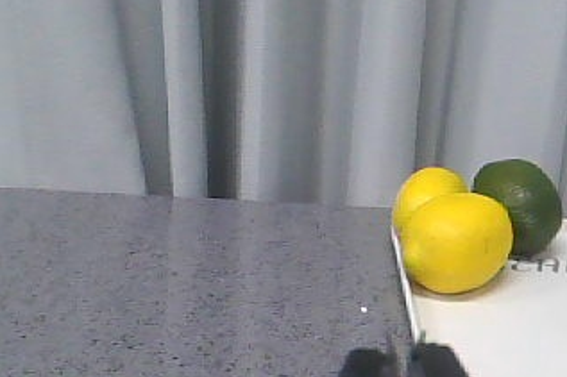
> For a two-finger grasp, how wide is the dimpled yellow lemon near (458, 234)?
approximately 0.073m
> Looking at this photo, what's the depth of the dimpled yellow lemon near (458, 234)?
approximately 0.547m
